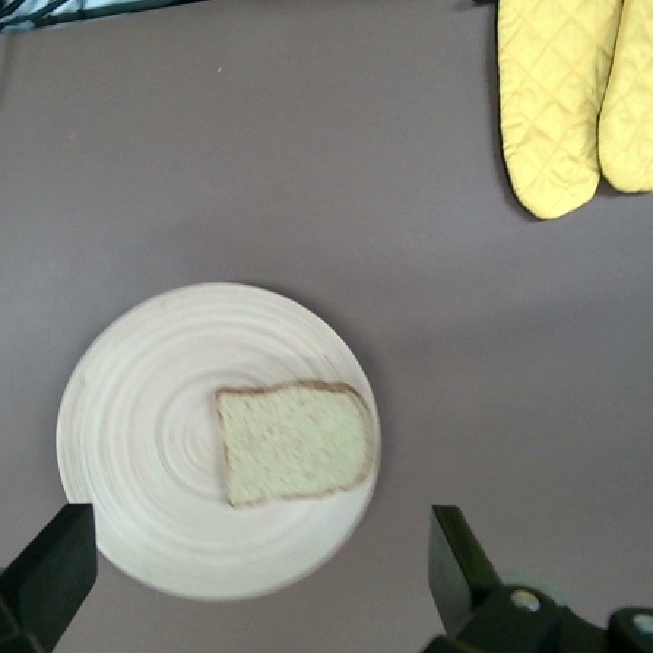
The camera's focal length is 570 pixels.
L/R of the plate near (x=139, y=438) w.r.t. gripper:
left
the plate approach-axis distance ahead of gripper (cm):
38
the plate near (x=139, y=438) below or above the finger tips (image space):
above
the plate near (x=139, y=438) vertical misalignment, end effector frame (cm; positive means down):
8
